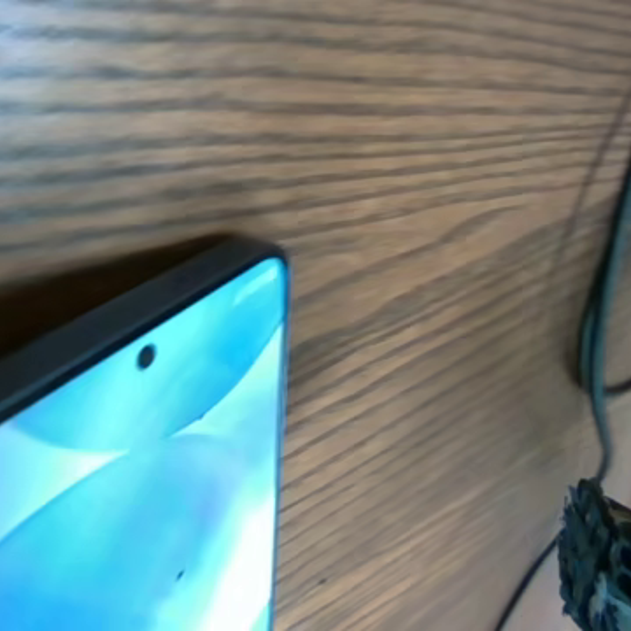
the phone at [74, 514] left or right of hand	left
